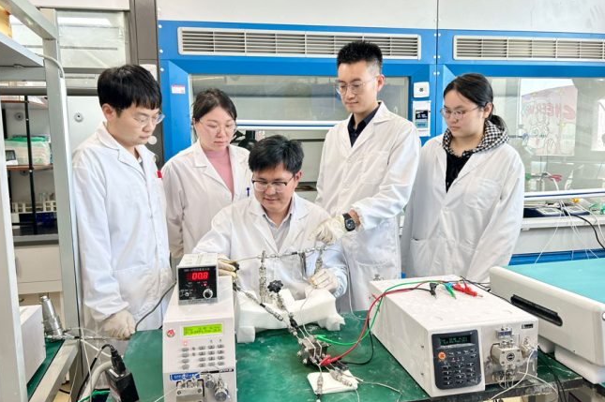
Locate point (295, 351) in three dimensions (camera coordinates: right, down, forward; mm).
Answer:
(-19, 445, 1262)

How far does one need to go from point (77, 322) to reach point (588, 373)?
1.55m

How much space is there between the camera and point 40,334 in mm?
1213

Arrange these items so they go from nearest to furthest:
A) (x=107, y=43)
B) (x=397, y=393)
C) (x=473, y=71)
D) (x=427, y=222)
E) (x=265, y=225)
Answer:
(x=397, y=393), (x=265, y=225), (x=427, y=222), (x=107, y=43), (x=473, y=71)

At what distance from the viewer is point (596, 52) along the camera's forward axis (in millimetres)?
3069

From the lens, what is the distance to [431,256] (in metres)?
2.07

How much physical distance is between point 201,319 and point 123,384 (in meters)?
0.25

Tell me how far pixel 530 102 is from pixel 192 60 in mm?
2562

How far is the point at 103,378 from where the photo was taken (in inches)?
54.3

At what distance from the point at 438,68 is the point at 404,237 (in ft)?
4.23

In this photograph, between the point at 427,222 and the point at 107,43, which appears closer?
the point at 427,222

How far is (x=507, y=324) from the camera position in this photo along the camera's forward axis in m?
1.06

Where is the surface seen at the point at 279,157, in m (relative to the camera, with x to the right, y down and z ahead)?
(-0.08, -0.16, 1.59)

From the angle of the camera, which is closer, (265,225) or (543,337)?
(543,337)

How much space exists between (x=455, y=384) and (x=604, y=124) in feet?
11.0

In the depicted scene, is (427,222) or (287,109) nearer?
(427,222)

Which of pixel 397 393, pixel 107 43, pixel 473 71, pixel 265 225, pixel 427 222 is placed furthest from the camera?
pixel 473 71

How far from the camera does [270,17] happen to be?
260 centimetres

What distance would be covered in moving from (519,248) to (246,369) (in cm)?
250

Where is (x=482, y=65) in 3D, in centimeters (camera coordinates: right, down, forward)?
(122, -92, 291)

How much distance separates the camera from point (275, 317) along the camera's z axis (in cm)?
132

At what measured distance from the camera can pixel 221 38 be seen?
2538mm

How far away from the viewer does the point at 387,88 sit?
3089mm
